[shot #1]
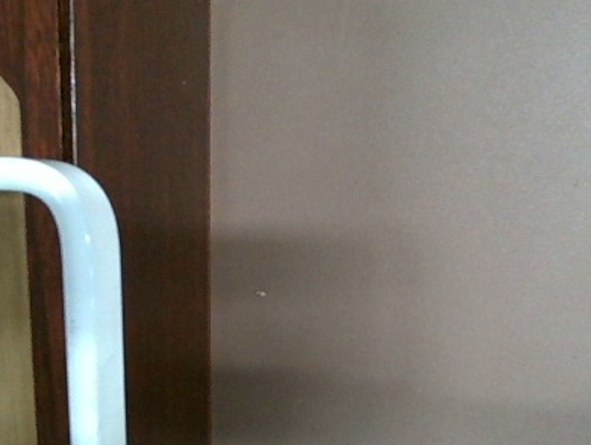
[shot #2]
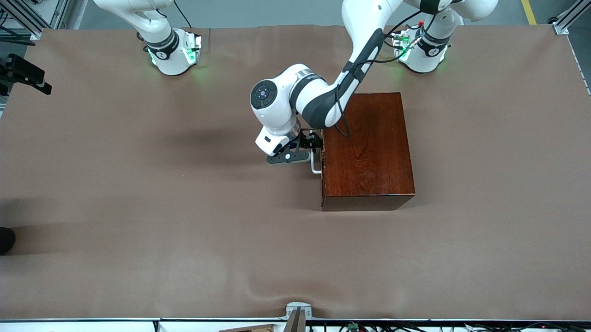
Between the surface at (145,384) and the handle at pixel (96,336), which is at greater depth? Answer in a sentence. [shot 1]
I'd go with the surface at (145,384).
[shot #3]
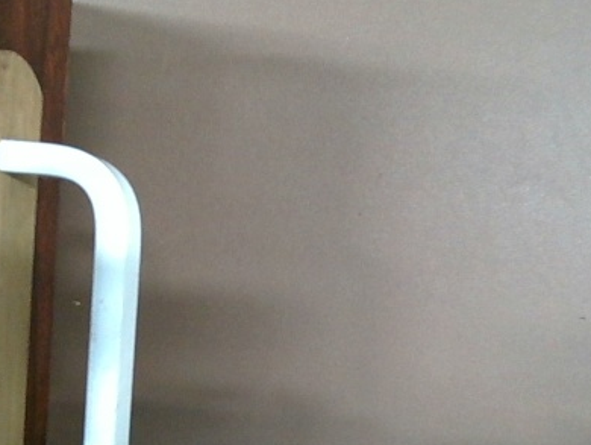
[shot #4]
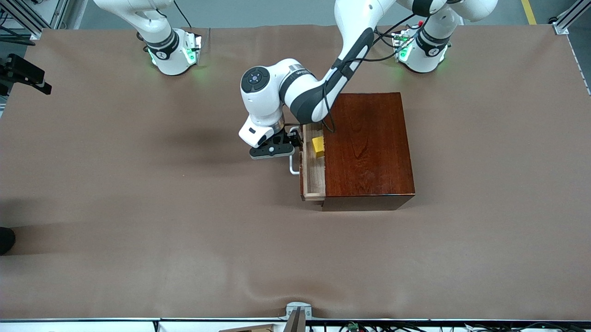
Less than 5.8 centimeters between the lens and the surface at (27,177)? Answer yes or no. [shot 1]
no
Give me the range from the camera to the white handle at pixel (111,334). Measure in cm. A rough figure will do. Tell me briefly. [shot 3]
Somewhere near 13 centimeters.
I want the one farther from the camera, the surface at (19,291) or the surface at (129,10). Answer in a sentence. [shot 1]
That would be the surface at (129,10).
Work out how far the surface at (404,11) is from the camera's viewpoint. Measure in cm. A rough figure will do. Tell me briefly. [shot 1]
Close to 26 centimeters.
